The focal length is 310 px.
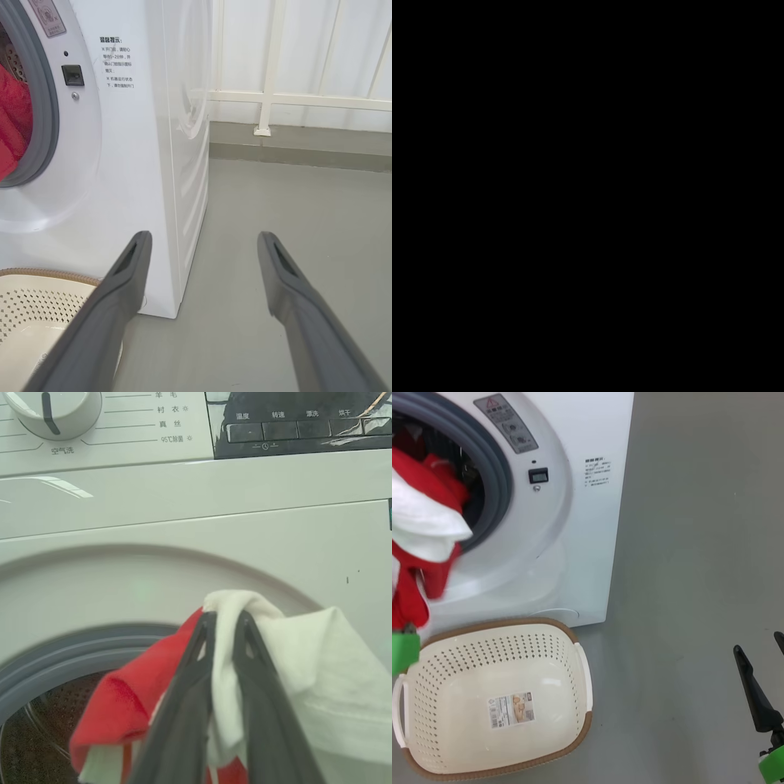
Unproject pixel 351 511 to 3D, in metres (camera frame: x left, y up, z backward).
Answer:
(-0.114, 0.056, -0.209)

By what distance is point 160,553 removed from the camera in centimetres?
20.4

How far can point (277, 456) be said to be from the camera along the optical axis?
0.20 m

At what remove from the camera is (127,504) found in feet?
0.64

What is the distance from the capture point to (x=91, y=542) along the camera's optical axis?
196mm

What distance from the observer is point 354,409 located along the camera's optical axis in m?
0.20

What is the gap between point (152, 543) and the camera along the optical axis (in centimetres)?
19.9

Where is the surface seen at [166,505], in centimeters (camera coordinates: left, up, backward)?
(1.9, 5.3, -19.8)

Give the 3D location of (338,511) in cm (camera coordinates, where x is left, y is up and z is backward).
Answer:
(-10.3, 5.5, -20.8)

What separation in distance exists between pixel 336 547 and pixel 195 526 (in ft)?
0.34

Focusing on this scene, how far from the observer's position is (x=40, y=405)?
176 millimetres

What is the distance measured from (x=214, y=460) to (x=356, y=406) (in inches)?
4.67

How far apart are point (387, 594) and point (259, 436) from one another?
15.2cm

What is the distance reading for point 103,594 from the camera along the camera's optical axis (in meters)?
0.21

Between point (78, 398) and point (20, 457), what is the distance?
0.05 meters

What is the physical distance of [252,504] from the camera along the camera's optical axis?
0.20 metres

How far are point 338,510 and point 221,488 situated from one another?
0.09m

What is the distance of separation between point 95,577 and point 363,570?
19.1 cm
